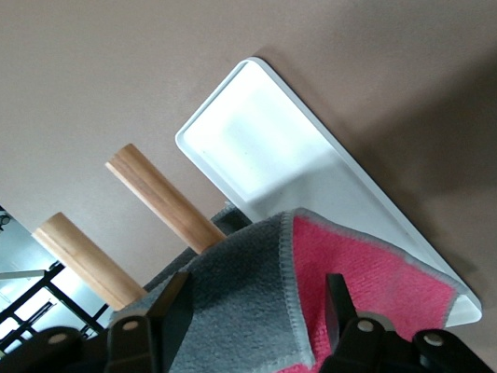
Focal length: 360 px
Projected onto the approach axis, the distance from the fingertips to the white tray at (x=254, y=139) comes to 88 millimetres.
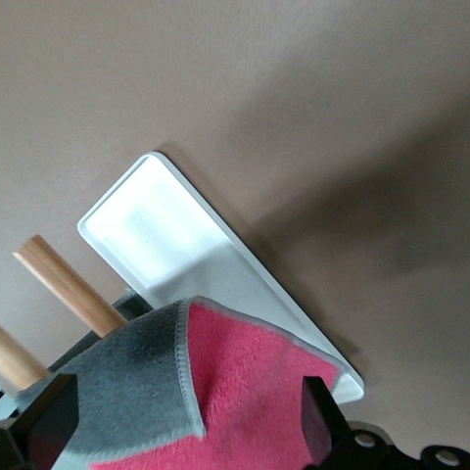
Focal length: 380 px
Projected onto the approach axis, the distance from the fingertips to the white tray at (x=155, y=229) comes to 112 millimetres.
